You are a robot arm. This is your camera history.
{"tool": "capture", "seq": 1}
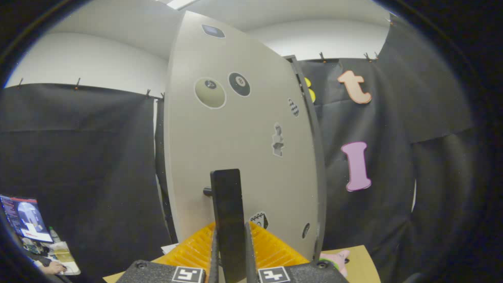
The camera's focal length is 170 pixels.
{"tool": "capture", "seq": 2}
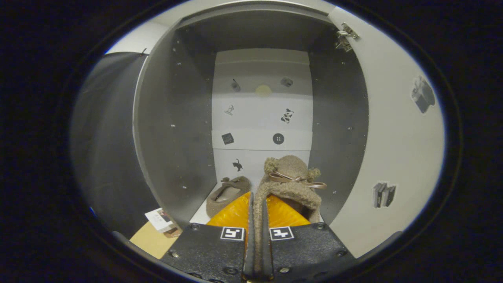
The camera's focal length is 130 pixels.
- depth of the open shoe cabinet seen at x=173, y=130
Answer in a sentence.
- In camera coordinates, the open shoe cabinet seen at x=173, y=130 has a depth of 23.1 centimeters.
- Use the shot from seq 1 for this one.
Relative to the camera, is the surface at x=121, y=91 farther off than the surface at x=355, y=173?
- yes
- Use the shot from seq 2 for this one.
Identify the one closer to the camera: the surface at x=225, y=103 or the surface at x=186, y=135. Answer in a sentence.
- Of the surface at x=225, y=103 and the surface at x=186, y=135, the camera is closer to the surface at x=186, y=135.
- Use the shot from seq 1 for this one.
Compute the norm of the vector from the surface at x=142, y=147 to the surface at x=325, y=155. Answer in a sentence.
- The estimated distance from the surface at x=325, y=155 to the surface at x=142, y=147 is 121.4 centimeters.
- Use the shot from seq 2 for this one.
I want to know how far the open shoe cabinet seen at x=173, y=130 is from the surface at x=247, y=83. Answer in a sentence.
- Between the open shoe cabinet seen at x=173, y=130 and the surface at x=247, y=83, the distance is 30.4 centimeters.
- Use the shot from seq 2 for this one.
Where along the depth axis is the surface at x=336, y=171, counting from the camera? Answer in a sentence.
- The distance between the lens and the surface at x=336, y=171 is 24.5 centimeters.
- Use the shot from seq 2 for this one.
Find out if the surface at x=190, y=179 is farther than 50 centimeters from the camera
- no
